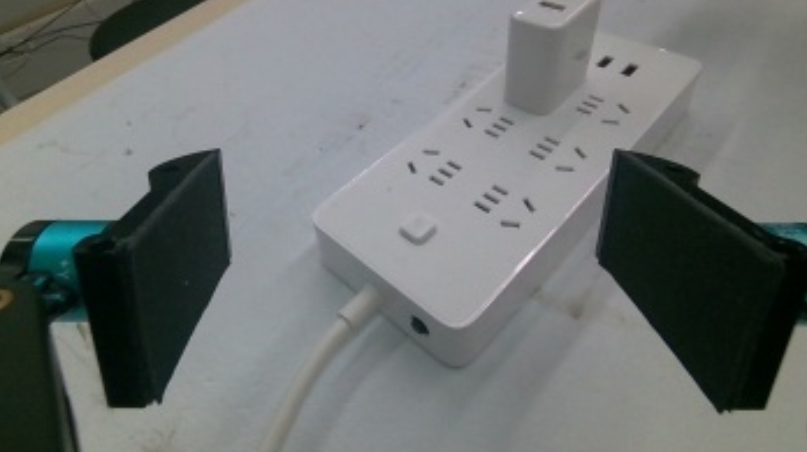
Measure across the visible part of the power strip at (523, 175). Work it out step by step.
Real size: about 8.9 cm
Edges: (450, 109), (586, 232)
Size in pixels = sqrt((586 - 450)^2 + (232 - 109)^2) = 183 px
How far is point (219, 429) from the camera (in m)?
0.188
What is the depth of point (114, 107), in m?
0.359
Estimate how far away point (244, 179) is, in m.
0.287
